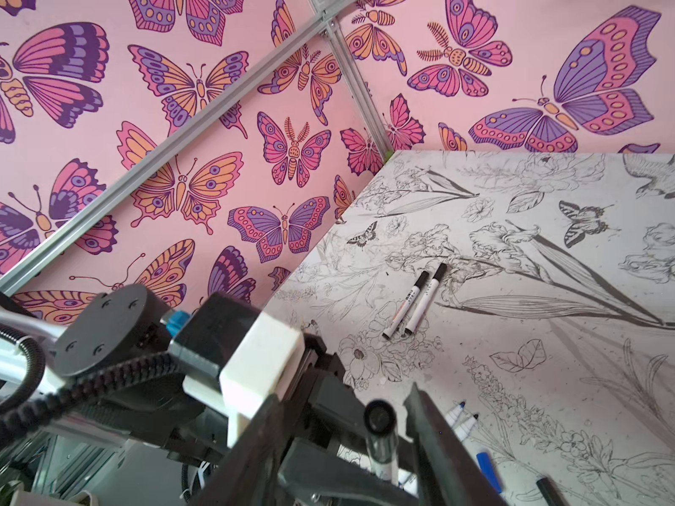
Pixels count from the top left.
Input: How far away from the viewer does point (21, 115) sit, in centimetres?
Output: Roughly 48.6 cm
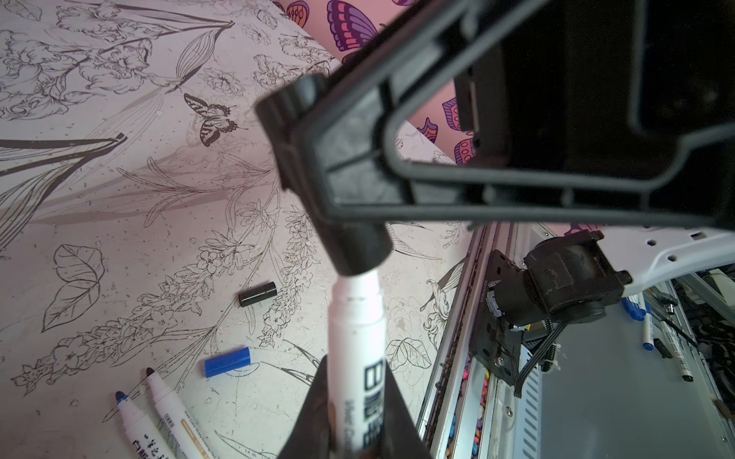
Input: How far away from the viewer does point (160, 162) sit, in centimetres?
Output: Roughly 28.8 cm
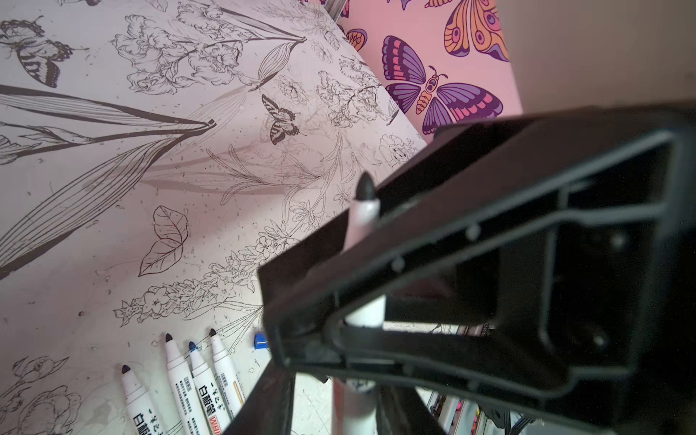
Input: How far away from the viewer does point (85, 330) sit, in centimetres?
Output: Roughly 18.1 cm
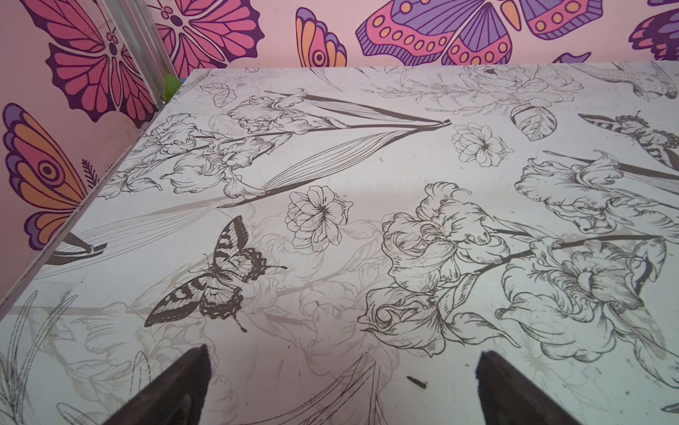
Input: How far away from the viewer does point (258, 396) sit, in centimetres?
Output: Roughly 15.2 cm
